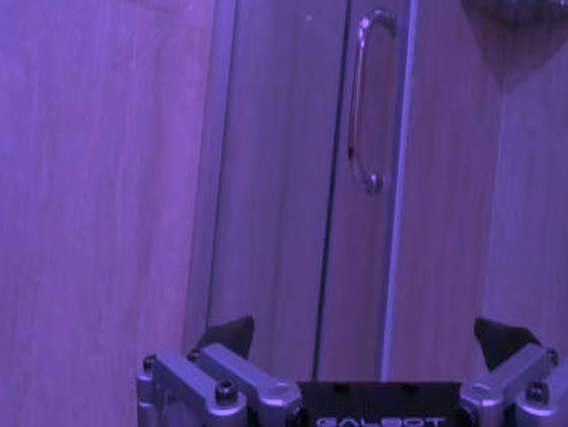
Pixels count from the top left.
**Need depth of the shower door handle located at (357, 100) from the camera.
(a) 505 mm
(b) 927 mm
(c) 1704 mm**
a

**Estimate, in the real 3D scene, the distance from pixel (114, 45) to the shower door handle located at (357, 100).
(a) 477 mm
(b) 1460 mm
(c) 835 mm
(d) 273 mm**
a

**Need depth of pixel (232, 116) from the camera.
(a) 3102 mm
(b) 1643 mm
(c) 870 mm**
c

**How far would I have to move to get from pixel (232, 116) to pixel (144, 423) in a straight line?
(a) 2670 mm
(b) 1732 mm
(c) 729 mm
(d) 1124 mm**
c

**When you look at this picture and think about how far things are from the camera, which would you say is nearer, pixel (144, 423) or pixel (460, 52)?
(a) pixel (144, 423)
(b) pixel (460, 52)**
a

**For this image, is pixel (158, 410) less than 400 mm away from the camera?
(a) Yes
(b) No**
a

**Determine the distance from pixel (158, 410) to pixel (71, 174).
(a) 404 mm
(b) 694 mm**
b

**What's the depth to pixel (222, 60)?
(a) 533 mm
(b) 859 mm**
b

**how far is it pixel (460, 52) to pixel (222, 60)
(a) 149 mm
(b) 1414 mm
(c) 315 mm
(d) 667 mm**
d

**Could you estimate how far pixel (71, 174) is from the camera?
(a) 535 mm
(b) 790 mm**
b

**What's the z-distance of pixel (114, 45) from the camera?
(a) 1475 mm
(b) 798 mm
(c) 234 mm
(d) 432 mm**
b

